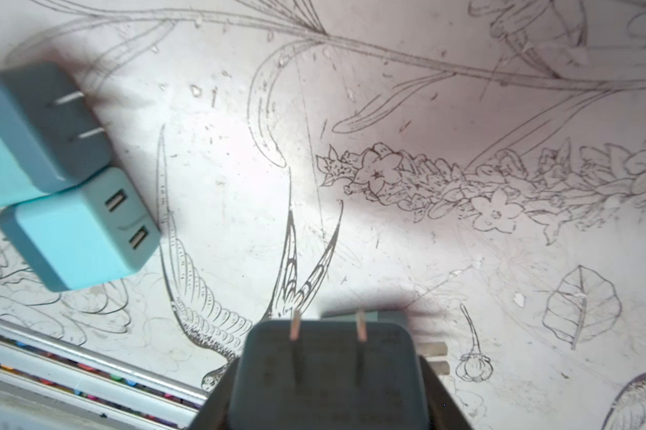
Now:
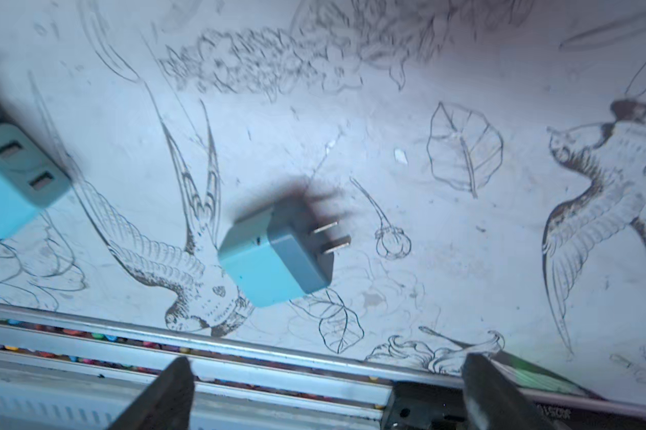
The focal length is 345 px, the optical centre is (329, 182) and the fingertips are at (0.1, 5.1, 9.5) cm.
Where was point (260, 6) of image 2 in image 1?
[445, 138]
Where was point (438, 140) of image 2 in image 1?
[562, 295]
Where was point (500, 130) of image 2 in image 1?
[623, 301]
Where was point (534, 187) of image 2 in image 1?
[630, 354]
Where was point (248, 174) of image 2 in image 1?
[358, 276]
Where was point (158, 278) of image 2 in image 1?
[214, 342]
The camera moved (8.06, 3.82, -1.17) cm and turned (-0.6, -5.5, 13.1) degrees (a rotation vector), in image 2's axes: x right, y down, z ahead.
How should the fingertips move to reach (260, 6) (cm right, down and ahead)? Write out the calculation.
In image 1: (445, 138)
Lens distortion: small
With the camera's turn undone = (445, 138) rotated by (0.6, 5.5, -13.1) degrees = (469, 103)
Shift in x = 469 - 260 = 209 px
Pixels from centre = 469 - 329 = 140 px
Depth = (focal length * move right - pixels from centre * move ahead) / shift = (345 * 8.06 - 140 * (-1.17)) / 209 = (2780.7 - (-163.8)) / 209 = 2944.5 / 209 = 14.1 cm
Right of the camera ≈ -2.8 cm
Down from the camera ≈ -6.7 cm
Offset = (right, down, depth) - fingertips = (-2.8, -6.7, 14.1) - (0.1, 5.1, 9.5) = (-2.9, -11.8, 4.6) cm
Would closing now pinch that exact spot? no
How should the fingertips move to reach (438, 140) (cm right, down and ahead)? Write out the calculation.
In image 1: (562, 295)
Lens distortion: small
With the camera's turn undone = (562, 295) rotated by (0.6, 5.5, -13.1) degrees = (634, 236)
Shift in x = 634 - 438 = 196 px
Pixels from centre = 634 - 329 = 305 px
Depth = (focal length * move right - pixels from centre * move ahead) / shift = (345 * 8.06 - 305 * (-1.17)) / 196 = (2780.7 - (-356.85)) / 196 = 3137.55 / 196 = 16.0 cm
Right of the camera ≈ 5.1 cm
Down from the camera ≈ -1.8 cm
Offset = (right, down, depth) - fingertips = (5.1, -1.8, 16.0) - (0.1, 5.1, 9.5) = (5.0, -6.9, 6.5) cm
Would closing now pinch that exact spot? no
